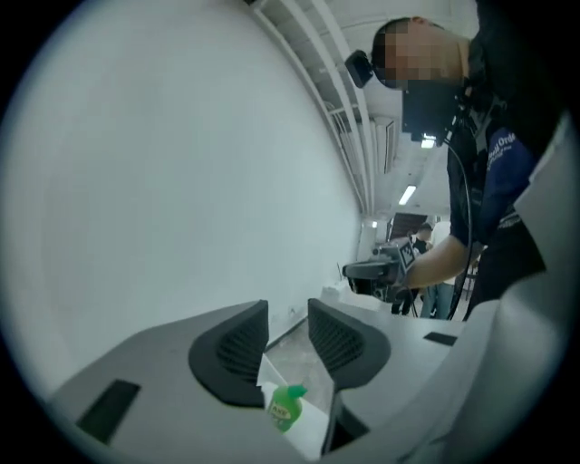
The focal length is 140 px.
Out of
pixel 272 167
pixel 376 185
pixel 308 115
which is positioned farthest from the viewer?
pixel 376 185

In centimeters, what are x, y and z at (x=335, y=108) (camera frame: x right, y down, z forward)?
(69.4, -187.2, 159.4)

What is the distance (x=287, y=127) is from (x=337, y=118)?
54.96 inches

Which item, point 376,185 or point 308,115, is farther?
point 376,185

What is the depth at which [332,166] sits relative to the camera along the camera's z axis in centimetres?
221.9

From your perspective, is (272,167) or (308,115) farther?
(308,115)

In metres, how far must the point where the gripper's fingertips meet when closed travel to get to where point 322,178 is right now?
2.00

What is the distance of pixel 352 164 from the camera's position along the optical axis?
302.9 centimetres

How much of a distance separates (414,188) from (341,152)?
8.132 feet

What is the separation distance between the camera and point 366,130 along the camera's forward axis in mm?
1794

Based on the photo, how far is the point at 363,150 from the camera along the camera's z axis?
8.070 ft

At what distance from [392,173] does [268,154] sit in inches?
164.84

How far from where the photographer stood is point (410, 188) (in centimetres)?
308.6

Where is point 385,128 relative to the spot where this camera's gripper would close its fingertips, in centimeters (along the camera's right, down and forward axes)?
(164.7, -184.7, 162.8)

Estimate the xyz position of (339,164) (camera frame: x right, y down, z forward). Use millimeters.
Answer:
(1042, -1418, 2618)

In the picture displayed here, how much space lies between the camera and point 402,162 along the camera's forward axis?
2751 millimetres

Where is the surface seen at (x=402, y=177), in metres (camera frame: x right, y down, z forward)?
(3.454, -1.672, 3.321)

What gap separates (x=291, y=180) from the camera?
1.25 metres

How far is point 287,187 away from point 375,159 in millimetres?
2713

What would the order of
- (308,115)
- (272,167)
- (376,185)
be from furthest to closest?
(376,185) > (308,115) > (272,167)

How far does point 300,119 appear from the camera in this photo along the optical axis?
1283 millimetres

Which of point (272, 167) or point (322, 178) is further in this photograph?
point (322, 178)

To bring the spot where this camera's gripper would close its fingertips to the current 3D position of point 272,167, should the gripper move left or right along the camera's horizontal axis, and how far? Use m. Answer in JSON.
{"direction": "left", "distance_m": 0.146}

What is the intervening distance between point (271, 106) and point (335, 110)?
1324mm

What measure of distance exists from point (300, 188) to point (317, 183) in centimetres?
48.0

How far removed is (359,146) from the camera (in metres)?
2.21
